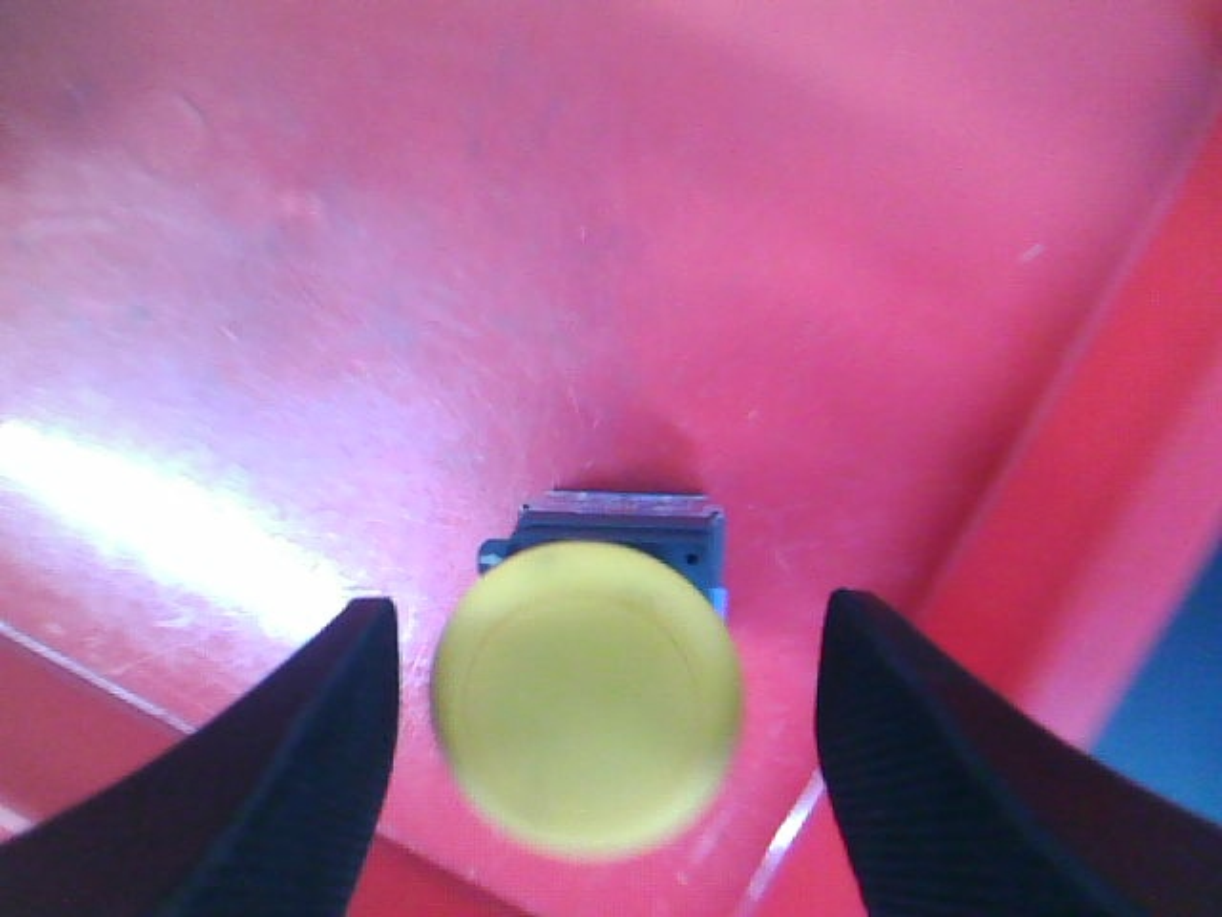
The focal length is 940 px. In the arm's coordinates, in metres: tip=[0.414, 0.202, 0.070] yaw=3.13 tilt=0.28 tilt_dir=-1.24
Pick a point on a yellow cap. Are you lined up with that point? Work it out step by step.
Yellow cap: at (587, 682)
Where the gripper would land: (610, 664)
Offset right in the picture: about -0.002 m
Offset up in the picture: about 0.001 m
Picture right, in the arm's axes = (cos(yaw), sin(yaw)) = (cos(3.13), sin(3.13)) = (-1.000, 0.012)
Picture up, in the arm's axes = (-sin(yaw), cos(yaw)) = (-0.012, -1.000)
Move = offset right * picture right + offset up * picture up = -0.002 * (-1.000, 0.012) + 0.001 * (-0.012, -1.000) = (0.002, -0.001) m
Target = tip + move = (0.414, 0.202) + (0.002, -0.001) = (0.416, 0.201) m
Length of the move = sqrt(0.002^2 + (-0.001)^2) = 0.002 m
Lined up (within 0.02 m)? 0.002 < 0.02, so yes
